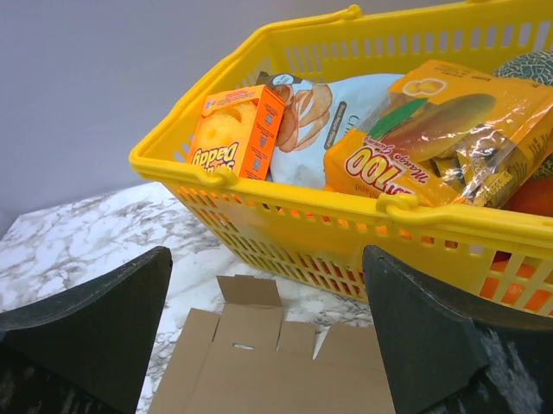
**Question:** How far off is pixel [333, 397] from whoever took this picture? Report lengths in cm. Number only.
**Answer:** 36.9

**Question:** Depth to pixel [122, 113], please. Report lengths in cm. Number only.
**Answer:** 65.8

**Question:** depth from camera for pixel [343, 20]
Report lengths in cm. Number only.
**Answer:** 44.6

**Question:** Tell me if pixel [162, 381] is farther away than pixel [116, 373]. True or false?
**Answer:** true

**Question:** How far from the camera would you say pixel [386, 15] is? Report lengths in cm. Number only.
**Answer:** 41.7

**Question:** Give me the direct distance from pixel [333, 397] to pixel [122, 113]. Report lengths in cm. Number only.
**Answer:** 60.9

